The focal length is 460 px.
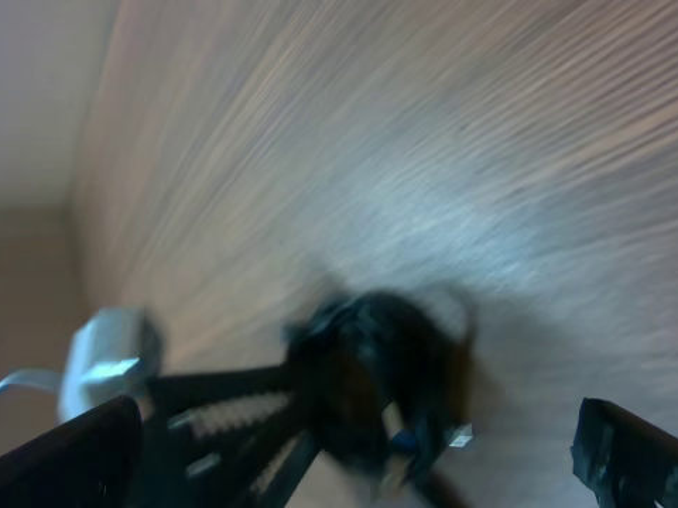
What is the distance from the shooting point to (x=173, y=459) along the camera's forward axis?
0.602 feet

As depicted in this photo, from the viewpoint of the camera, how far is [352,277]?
9.45 inches

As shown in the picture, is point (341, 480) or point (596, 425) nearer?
point (596, 425)

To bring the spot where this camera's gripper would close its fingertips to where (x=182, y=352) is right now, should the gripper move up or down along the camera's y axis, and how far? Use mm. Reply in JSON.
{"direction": "down", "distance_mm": 63}

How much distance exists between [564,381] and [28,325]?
940mm

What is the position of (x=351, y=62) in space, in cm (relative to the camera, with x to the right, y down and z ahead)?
(0.6, -9.4, 22.3)

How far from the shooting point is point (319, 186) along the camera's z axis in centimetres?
25.4

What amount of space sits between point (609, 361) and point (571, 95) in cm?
8.7

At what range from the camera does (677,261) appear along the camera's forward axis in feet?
0.406

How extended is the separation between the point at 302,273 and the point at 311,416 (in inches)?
3.74

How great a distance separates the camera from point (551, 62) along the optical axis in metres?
0.146

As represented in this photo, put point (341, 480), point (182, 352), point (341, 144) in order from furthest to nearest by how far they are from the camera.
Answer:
point (182, 352), point (341, 480), point (341, 144)

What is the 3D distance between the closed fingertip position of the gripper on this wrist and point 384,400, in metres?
0.116

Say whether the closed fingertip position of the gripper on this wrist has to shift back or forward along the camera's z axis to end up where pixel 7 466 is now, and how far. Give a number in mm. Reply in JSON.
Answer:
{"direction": "back", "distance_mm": 29}

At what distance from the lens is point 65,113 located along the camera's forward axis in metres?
0.678

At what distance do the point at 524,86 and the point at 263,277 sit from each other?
0.700ft

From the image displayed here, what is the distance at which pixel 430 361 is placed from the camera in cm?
20.3

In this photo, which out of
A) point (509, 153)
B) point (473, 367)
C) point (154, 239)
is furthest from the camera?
point (154, 239)

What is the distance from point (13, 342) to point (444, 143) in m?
0.907

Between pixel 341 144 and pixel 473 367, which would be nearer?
pixel 473 367

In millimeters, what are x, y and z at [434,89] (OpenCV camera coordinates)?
(39, -67, 185)

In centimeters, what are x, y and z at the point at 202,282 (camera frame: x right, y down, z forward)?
(-11.8, 2.5, 40.6)

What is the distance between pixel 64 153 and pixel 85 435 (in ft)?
2.687

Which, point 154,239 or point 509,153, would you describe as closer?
point 509,153

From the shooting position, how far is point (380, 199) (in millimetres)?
217

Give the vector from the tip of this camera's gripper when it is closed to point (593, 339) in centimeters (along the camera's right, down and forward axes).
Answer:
(7.8, -0.7, 5.0)

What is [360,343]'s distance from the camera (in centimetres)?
21.6
